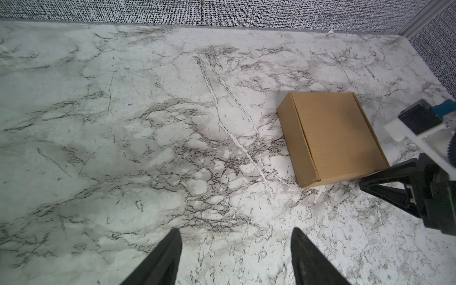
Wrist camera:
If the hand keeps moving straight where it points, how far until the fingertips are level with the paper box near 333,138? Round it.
Approx. 18 centimeters
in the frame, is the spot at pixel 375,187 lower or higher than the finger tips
Higher
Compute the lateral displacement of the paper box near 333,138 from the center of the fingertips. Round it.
Right 16 centimeters
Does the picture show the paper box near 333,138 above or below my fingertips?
Above
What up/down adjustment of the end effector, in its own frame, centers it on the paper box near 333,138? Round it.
Down 2 centimeters
